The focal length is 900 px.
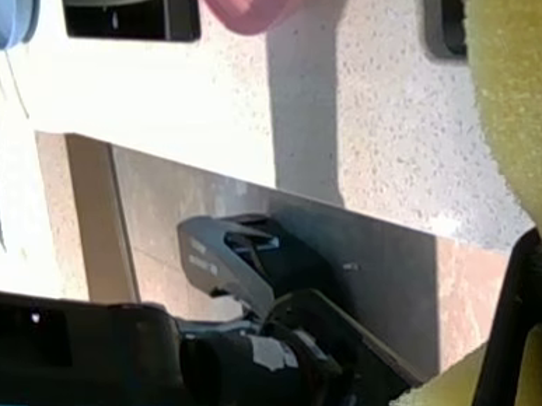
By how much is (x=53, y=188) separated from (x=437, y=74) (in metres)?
0.831

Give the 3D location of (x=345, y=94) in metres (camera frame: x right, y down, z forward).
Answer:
(0.046, -0.067, 0.573)

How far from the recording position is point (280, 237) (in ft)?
7.817

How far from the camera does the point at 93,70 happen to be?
98.5 cm

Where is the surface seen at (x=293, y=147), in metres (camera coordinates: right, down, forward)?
(0.017, -0.038, 0.647)

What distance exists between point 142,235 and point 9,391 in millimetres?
2920

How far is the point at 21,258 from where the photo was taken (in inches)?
53.93

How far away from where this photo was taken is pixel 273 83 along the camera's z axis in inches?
25.81

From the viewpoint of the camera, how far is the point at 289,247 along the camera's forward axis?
2330mm

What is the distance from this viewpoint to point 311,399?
64.2 centimetres

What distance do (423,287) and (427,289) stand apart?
0.014 metres

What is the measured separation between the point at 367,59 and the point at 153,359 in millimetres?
222

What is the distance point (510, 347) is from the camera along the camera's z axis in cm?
10.7

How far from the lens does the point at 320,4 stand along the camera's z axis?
1.905ft

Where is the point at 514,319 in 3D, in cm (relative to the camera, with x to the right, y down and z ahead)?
(3.0, 1.4, 10.9)

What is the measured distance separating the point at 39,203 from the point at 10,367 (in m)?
0.740

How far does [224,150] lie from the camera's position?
750mm

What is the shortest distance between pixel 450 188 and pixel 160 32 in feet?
1.273
